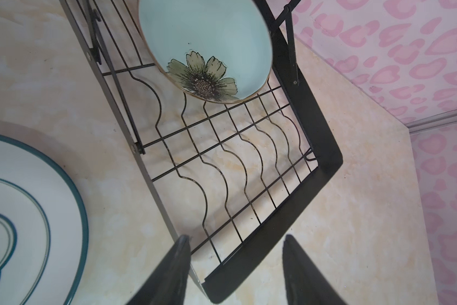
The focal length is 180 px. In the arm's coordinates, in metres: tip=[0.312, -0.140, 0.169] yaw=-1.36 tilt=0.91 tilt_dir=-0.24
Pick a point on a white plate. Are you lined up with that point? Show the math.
White plate: pixel (33, 218)
Where the gripper would land if lowered vertically: (169, 224)
Offset right in the image ≈ -0.123 m
Offset up in the image ≈ 0.010 m
Image right, in the arm's axes = (cos(yaw), sin(yaw)) = (cos(-1.36), sin(-1.36)) = (0.209, -0.978)
Image up, in the arm's axes = (-sin(yaw), cos(yaw)) = (0.978, 0.209)
Move = offset right × image right + offset up × image up = -0.123 × (0.209, -0.978) + 0.010 × (0.978, 0.209) = (-0.016, 0.122) m
Target = tip + move = (0.312, -0.140) + (-0.016, 0.122) = (0.296, -0.018) m
Length of the move = √((-0.016)² + 0.122²) = 0.123 m
Lined up (within 0.02 m)? 0.123 ≥ 0.02, so no
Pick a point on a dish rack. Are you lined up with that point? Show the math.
Dish rack: pixel (237, 165)
Where the gripper would land if lowered vertically: (169, 224)
Offset right in the image ≈ 0.088 m
Offset up in the image ≈ 0.074 m
Image right, in the arm's axes = (cos(yaw), sin(yaw)) = (cos(-1.36), sin(-1.36)) = (0.209, -0.978)
Image up, in the arm's axes = (-sin(yaw), cos(yaw)) = (0.978, 0.209)
Move = offset right × image right + offset up × image up = 0.088 × (0.209, -0.978) + 0.074 × (0.978, 0.209) = (0.091, -0.071) m
Target = tip + move = (0.312, -0.140) + (0.091, -0.071) = (0.403, -0.211) m
Length of the move = √(0.091² + (-0.071)²) = 0.115 m
Lined up (within 0.02 m)? 0.115 ≥ 0.02, so no
